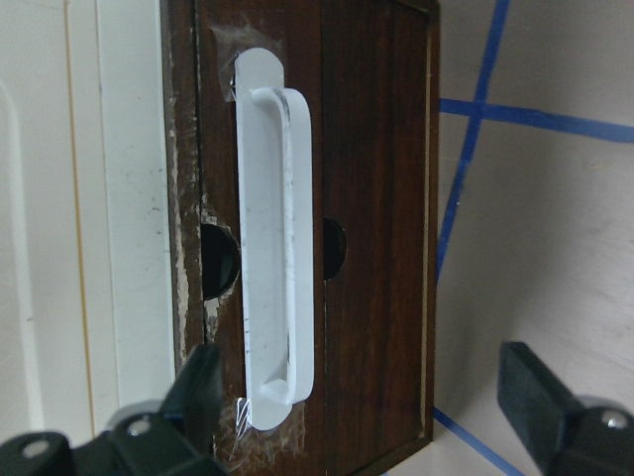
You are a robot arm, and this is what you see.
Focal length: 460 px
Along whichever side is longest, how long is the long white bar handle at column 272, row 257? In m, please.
Probably 0.205 m.
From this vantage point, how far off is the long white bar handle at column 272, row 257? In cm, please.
25.0 cm or so.
